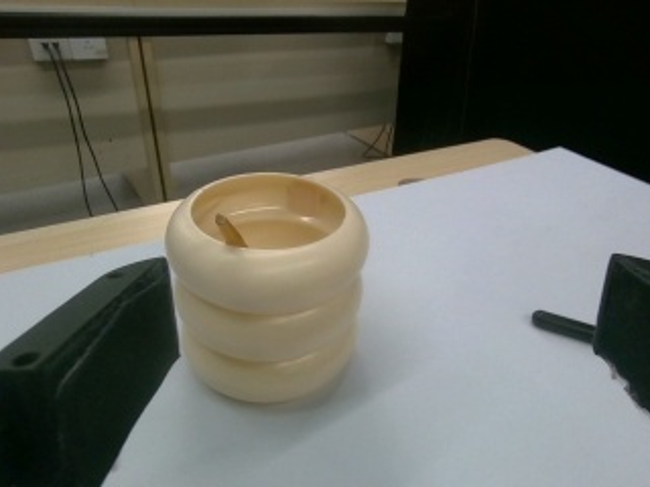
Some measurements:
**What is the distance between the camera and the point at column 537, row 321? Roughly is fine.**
Depth: 0.3 m.

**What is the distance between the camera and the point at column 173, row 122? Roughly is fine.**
Depth: 1.4 m.

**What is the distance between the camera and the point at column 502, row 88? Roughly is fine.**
Depth: 1.3 m.

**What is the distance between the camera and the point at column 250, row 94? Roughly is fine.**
Depth: 1.5 m.

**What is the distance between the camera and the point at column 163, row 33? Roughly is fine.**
Depth: 0.9 m.

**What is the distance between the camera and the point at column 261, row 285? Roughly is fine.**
Depth: 0.2 m.

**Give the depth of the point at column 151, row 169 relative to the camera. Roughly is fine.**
About 1.4 m.

